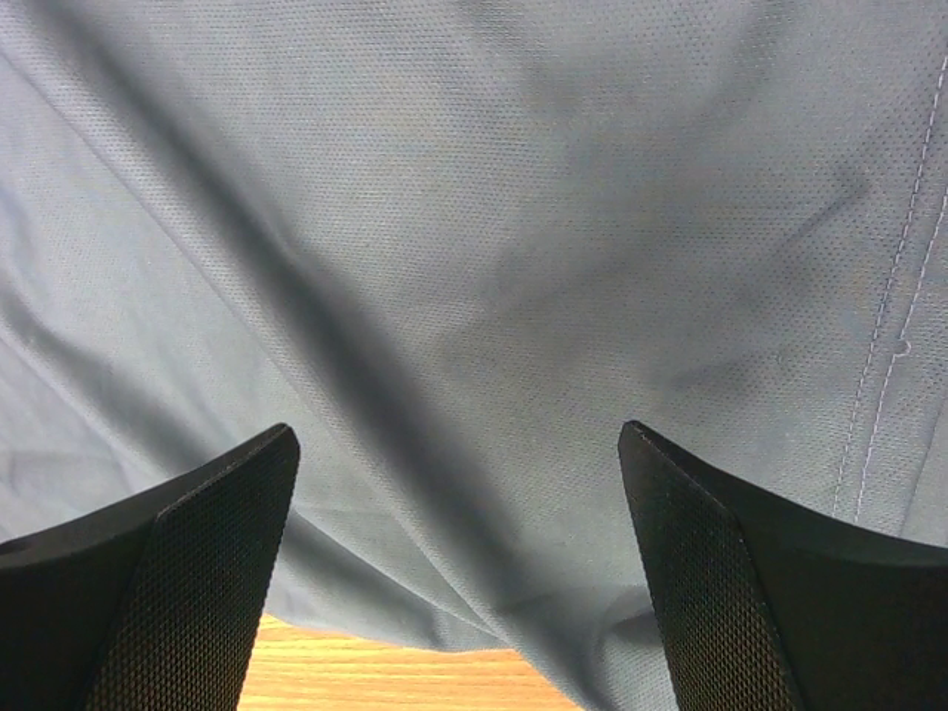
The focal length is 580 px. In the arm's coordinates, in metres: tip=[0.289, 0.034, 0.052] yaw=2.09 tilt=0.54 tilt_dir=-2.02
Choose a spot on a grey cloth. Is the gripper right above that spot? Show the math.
Grey cloth: pixel (449, 237)
Spot straight below the gripper: (499, 368)
Error right in the picture ≈ -0.016 m
Error up in the picture ≈ 0.041 m
Picture right, in the arm's axes = (cos(yaw), sin(yaw)) = (cos(2.09), sin(2.09)) = (-0.496, 0.868)
Picture up, in the arm's axes = (-sin(yaw), cos(yaw)) = (-0.868, -0.496)
Move = error right × picture right + error up × picture up = -0.016 × (-0.496, 0.868) + 0.041 × (-0.868, -0.496) = (-0.028, -0.034) m
New position = tip + move = (0.289, 0.034) + (-0.028, -0.034) = (0.261, 0.000) m
Distance to move = √((-0.028)² + (-0.034)²) = 0.044 m
Lined up (within 0.02 m)? 0.044 ≥ 0.02, so no
